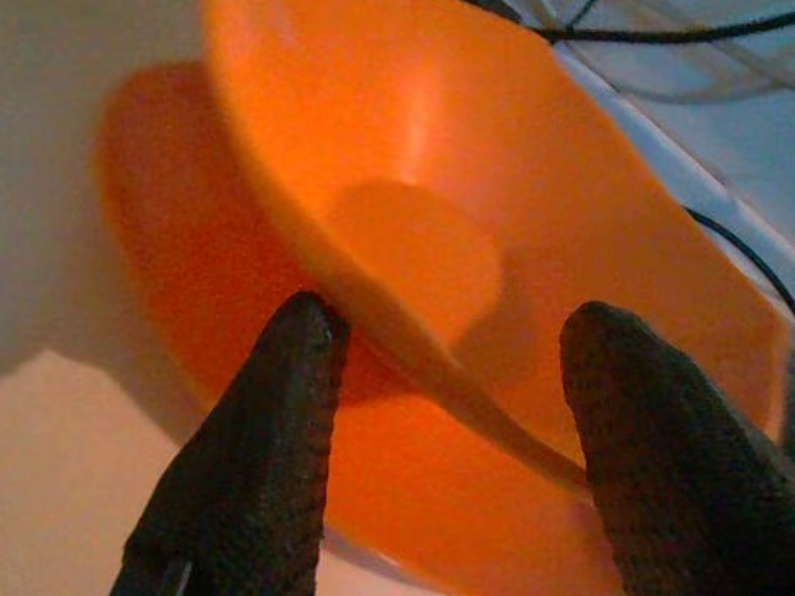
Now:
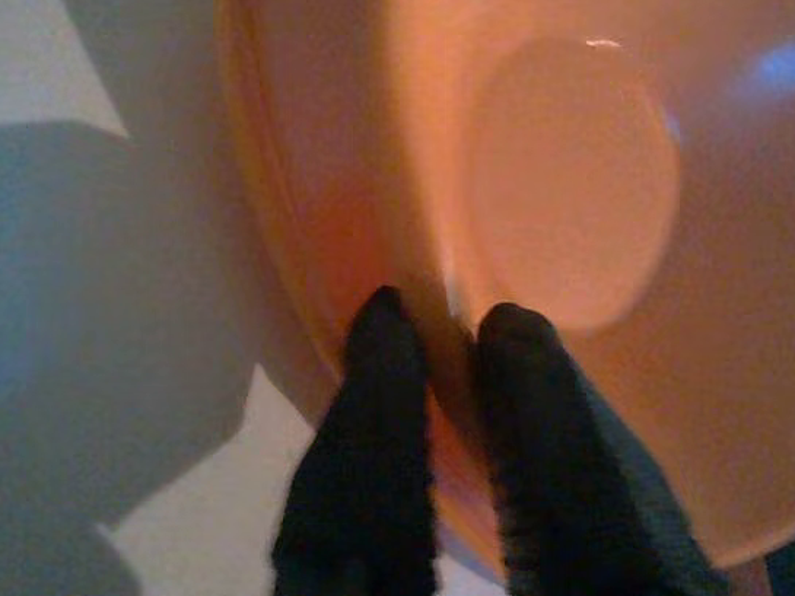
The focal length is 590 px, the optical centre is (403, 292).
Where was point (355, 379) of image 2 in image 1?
on the gripper
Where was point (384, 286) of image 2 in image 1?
on the gripper
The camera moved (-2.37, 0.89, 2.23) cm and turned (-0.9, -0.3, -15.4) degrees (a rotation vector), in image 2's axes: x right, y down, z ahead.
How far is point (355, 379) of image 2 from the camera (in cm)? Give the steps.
Same point in image 1: it moves with the camera, so can't triangulate
Depth ≈ 7.3 cm
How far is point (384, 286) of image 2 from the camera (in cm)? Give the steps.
Same point in image 1: it moves with the camera, so can't triangulate
Depth ≈ 8.9 cm
